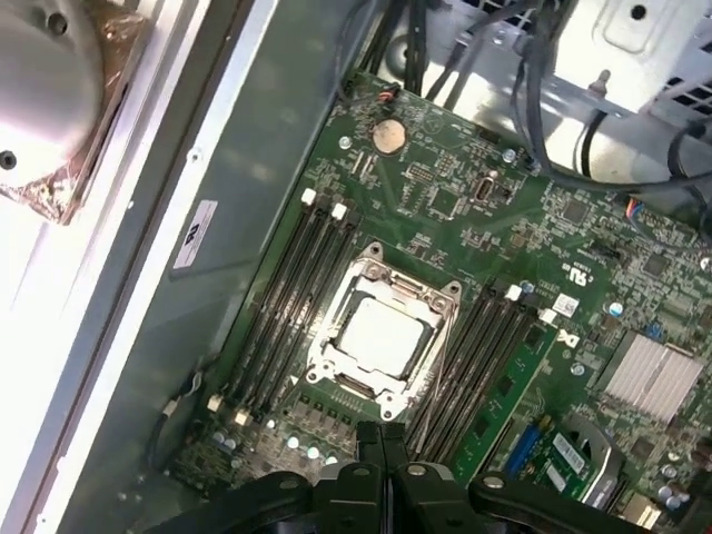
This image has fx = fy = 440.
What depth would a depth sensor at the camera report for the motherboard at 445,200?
275 mm from the camera.
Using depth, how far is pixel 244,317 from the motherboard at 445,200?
It comes to 151 mm.
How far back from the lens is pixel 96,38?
Around 296 mm.
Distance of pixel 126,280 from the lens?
I'd say 142 mm.
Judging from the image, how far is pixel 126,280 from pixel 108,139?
Looks like 224 mm.
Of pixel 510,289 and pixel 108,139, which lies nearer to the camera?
Going with pixel 510,289.
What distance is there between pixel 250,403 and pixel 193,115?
My estimate is 209 mm.
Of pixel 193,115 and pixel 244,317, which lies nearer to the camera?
Pixel 193,115.
